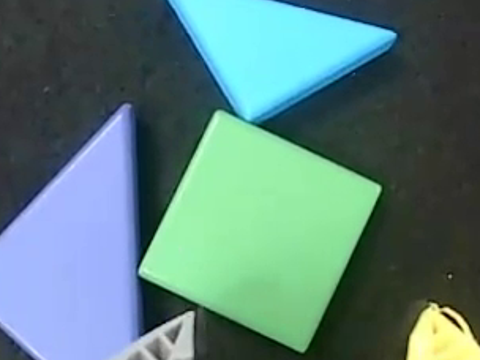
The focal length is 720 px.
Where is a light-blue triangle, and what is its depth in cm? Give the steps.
Location: (278, 46)
Edge pixels: (249, 122), (279, 2)
Size in the image = sqrt((279 - 249)**2 + (122 - 2)**2) = 124 px
Actual size ~ 2.3 cm
Distance from the camera = focal length * actual size / size in the image = 720 * 2.3 / 124 = 13.4 cm
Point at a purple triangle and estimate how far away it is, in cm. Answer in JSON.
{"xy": [73, 267], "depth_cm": 13.2}
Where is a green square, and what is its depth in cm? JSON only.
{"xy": [262, 228], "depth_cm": 13.2}
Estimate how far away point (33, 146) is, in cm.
14.4
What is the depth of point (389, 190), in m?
0.142
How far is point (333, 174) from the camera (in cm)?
13.3
